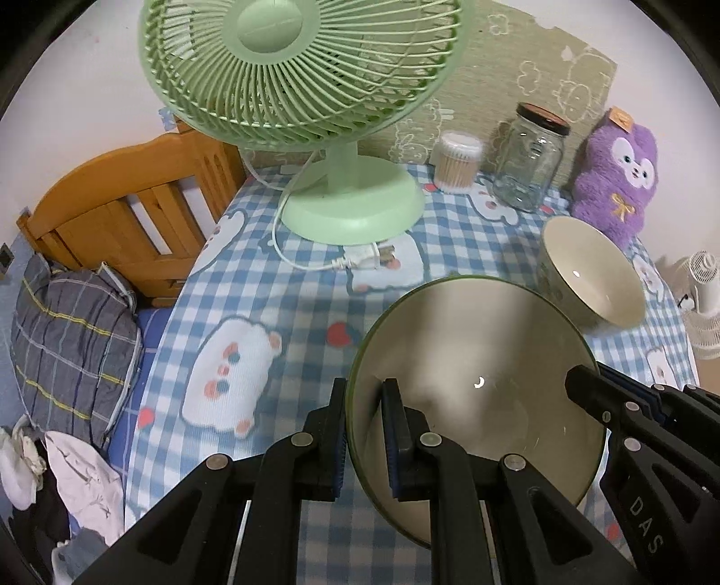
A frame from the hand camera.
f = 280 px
3D distance between the surface at [326, 270] and the surface at [398, 515] (centimeters) = 21
the surface at [482, 247] depth from viewpoint (centimeters) = 27
3D distance between the surface at [482, 247] and the surface at [171, 290] (centimeters) = 73
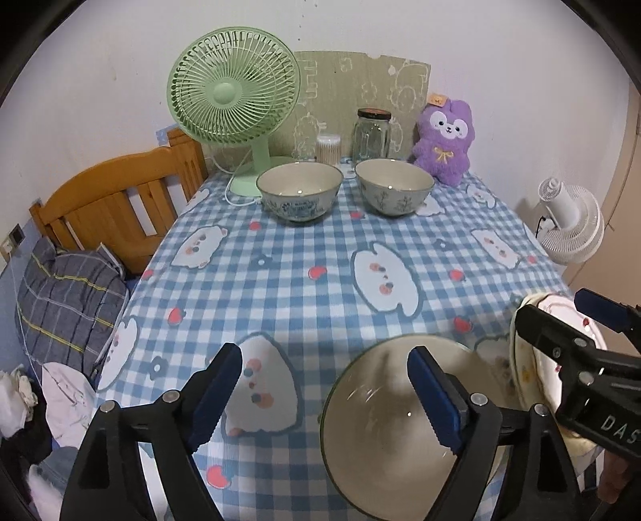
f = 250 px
3D distance between the surface at [291, 285] and the surface at [180, 151] (centimeters) = 48
the surface at [513, 348] depth from viewpoint (centimeters) = 18
3D distance between the surface at [146, 194] and the surface at [513, 348] (centimeters) = 85
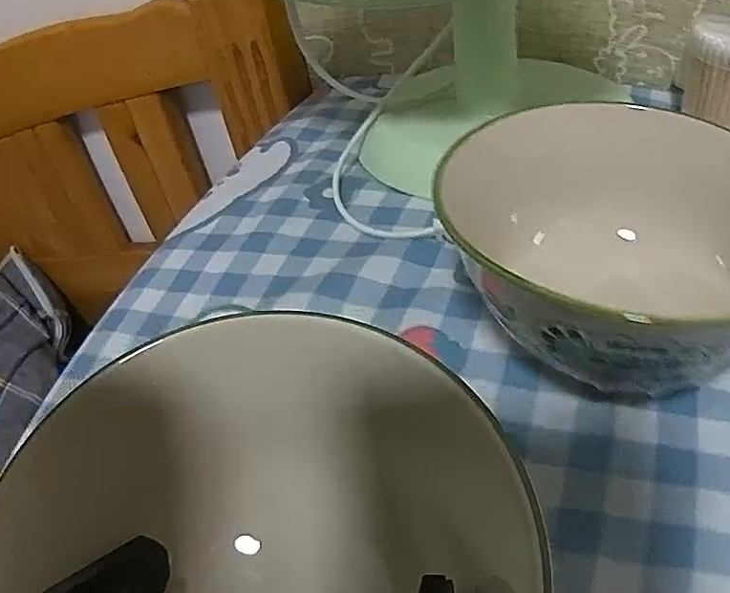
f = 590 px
3D distance between the surface at [442, 182] and the surface at [630, 128] (centimeters) = 9
the surface at [586, 62] depth from viewpoint (centimeters) = 39
3D distance between the surface at [587, 154] and the surface at [653, 0] (centimeters) = 22
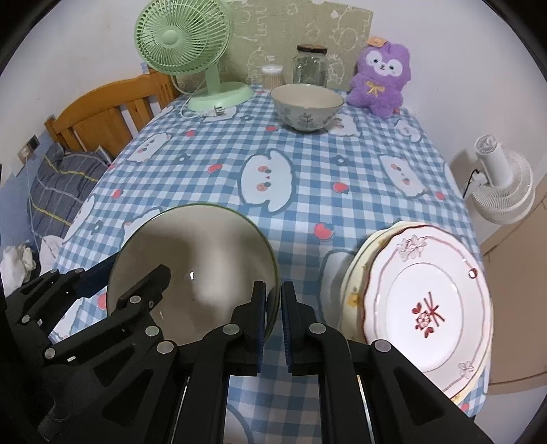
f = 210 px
3D distance between the surface at [105, 334] and the surface at [149, 235] (centimeters) = 9
the surface at [296, 356] depth from viewpoint (centimeters) = 7
3D distance between the surface at [296, 356] and the surface at [155, 304] (centimeters) = 9
